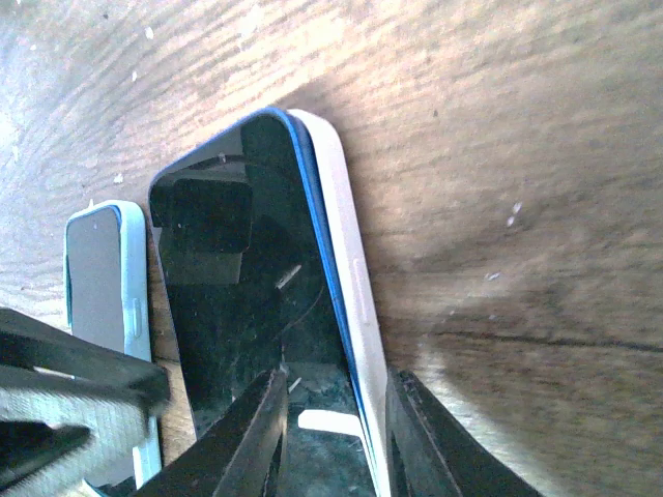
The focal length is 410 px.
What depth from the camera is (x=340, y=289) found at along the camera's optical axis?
104 mm

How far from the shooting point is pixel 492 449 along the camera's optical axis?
9.5 centimetres

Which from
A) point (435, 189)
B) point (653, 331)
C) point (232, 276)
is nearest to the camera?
point (653, 331)

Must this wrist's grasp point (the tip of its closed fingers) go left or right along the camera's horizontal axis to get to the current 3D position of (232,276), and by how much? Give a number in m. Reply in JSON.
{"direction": "left", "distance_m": 0.032}

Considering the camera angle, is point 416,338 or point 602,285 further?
point 416,338

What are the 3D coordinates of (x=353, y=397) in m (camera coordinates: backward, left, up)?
(-0.102, -0.006, -0.038)

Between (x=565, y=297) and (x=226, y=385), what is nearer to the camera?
(x=565, y=297)

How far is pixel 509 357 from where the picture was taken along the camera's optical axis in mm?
93

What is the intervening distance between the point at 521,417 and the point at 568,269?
0.04 metres

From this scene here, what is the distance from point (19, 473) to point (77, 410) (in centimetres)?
2.5

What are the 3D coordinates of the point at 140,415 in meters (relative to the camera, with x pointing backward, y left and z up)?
(-0.122, 0.057, -0.051)

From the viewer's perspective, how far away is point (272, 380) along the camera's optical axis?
8.7 cm

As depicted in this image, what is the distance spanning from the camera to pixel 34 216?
30.6 centimetres

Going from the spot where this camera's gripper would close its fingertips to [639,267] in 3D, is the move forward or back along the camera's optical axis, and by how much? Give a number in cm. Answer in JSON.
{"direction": "back", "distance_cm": 1.8}

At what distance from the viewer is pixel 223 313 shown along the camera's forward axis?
13.3cm

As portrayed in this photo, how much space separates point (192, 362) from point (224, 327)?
27 millimetres

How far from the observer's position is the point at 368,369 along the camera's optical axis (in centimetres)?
10.2

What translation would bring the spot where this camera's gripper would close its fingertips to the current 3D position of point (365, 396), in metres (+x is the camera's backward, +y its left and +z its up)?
(-0.006, -0.007, -0.002)

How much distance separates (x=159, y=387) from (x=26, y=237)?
0.26m

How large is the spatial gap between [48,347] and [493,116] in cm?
16.1

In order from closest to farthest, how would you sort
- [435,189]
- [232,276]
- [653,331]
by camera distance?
[653,331] < [435,189] < [232,276]

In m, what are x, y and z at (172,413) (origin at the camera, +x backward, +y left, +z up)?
(-0.185, 0.072, -0.076)

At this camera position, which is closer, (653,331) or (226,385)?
(653,331)

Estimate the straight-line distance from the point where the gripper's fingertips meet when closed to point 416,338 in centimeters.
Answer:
2.7

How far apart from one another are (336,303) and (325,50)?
0.08m

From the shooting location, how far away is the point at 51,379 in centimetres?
11.8

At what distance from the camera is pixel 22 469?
0.12 meters
